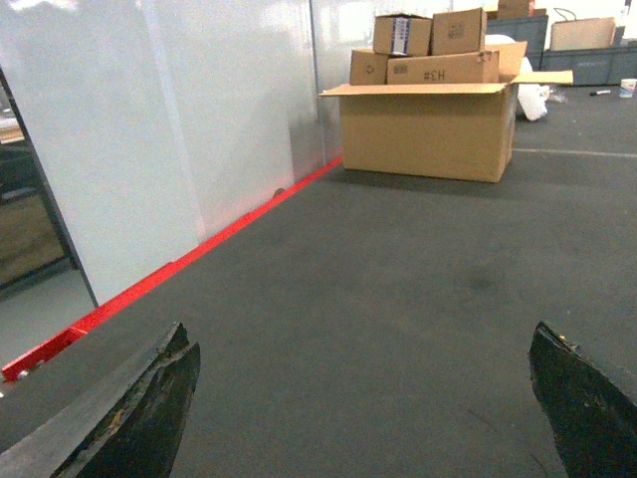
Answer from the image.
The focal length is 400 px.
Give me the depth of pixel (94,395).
Looking through the camera, pixel (94,395) is about 73 mm away.
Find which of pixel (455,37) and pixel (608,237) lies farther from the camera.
In terms of distance to the camera, between pixel (455,37) and pixel (608,237) the larger belongs to pixel (455,37).
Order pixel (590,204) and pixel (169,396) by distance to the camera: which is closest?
Of pixel (169,396) and pixel (590,204), the one nearer the lens is pixel (169,396).
